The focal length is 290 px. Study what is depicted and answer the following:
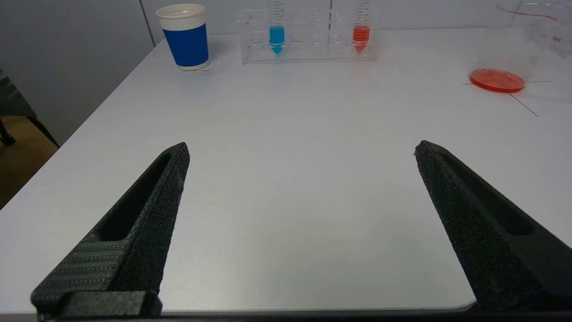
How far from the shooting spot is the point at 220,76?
48.6 cm

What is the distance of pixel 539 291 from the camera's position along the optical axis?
2.47 inches

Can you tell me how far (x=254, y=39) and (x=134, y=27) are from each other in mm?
326

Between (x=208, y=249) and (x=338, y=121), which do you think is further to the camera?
(x=338, y=121)

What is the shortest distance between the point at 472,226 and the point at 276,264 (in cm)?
17.3

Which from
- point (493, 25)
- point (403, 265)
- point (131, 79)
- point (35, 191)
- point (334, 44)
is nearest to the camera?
point (403, 265)

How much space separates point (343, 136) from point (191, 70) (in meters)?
0.311

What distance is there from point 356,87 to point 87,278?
430 mm

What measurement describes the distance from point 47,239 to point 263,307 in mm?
209

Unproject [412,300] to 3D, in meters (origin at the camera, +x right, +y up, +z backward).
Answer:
(0.094, -0.103, -0.208)

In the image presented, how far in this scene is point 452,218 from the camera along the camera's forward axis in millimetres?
95

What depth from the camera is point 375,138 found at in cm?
34.7

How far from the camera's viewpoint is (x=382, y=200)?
0.277 meters

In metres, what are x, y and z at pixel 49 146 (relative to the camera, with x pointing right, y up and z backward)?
(-1.286, 0.066, -1.573)

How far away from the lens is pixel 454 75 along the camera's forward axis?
0.461m

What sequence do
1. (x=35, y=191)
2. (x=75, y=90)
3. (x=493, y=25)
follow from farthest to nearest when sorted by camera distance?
(x=75, y=90) > (x=493, y=25) > (x=35, y=191)

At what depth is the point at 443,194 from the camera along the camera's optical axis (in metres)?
0.101

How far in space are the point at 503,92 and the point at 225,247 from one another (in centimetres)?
44.2

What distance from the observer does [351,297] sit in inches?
8.33

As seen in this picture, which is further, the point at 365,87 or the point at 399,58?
the point at 399,58

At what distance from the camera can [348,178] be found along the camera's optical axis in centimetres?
29.9

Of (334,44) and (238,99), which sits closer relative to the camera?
(238,99)

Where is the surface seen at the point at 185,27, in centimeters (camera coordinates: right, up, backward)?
(-15.6, 20.8, -45.5)
